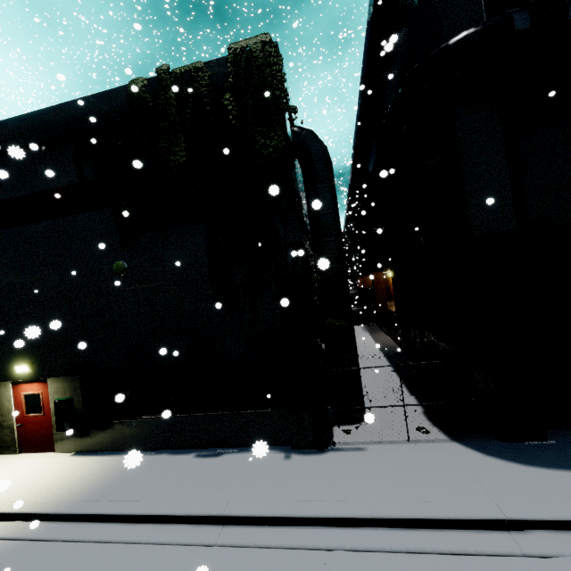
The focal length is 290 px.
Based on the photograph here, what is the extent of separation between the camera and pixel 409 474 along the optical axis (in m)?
6.09

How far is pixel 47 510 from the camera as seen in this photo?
20.9ft

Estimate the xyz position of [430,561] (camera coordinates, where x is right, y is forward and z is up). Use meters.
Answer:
(2.25, 4.43, -4.29)

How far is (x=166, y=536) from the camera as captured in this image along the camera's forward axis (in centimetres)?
549

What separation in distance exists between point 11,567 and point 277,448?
553cm

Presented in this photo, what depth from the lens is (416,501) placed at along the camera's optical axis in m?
5.27

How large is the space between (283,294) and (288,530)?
15.8 ft

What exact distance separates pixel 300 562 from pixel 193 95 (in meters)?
10.8

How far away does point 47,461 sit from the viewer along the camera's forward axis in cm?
867

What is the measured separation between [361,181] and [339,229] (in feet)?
66.7

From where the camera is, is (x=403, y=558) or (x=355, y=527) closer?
(x=403, y=558)

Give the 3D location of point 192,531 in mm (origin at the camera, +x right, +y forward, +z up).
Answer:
(-1808, 5535, -4765)

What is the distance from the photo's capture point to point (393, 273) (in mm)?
16875

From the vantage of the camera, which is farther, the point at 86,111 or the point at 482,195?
the point at 86,111

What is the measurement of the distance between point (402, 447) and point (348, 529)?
2.67m

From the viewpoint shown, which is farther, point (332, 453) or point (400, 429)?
point (400, 429)

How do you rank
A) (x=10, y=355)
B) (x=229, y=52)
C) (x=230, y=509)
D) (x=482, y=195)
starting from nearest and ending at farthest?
1. (x=230, y=509)
2. (x=482, y=195)
3. (x=229, y=52)
4. (x=10, y=355)

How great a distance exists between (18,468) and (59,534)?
416 cm

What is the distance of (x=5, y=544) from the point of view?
592 centimetres

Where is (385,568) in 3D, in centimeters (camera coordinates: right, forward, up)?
(155, 441, -438)

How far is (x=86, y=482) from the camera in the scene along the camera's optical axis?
733 cm

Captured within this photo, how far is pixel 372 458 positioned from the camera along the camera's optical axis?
6.80 m

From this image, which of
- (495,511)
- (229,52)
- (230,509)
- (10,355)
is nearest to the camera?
(495,511)
